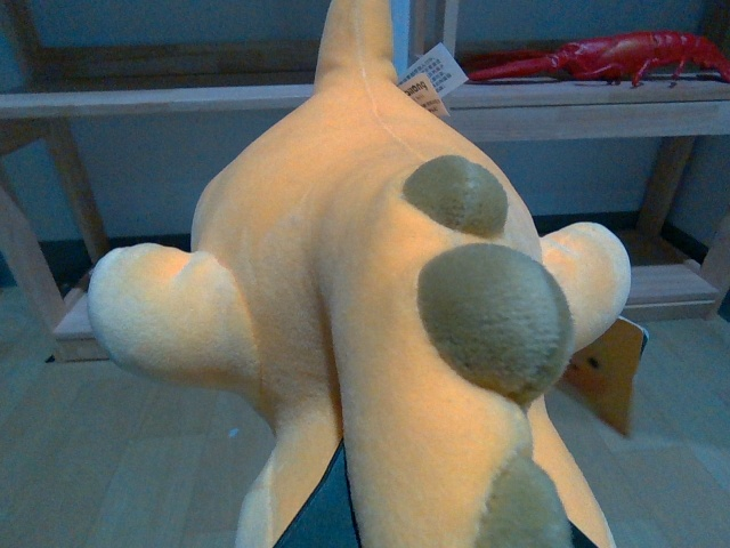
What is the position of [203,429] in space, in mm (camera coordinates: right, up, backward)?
(-276, -257, -773)

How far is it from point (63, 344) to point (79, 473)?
0.311m

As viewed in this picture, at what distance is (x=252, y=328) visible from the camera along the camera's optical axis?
12.1 centimetres

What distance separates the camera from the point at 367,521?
0.200 feet

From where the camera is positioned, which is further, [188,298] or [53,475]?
[53,475]

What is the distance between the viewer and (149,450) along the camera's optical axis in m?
0.738

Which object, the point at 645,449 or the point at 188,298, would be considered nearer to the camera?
the point at 188,298

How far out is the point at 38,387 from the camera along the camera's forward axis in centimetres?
85.3

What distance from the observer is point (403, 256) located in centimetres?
6.6

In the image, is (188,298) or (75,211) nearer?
(188,298)

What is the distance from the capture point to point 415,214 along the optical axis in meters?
0.069

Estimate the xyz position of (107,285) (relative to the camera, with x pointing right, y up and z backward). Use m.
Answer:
(-0.072, -0.002, -0.126)

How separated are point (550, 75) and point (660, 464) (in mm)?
664

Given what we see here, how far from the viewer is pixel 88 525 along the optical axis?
0.642 m

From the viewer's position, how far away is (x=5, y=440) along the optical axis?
75.8 cm

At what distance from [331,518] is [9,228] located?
3.177ft

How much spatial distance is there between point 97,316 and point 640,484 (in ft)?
2.658
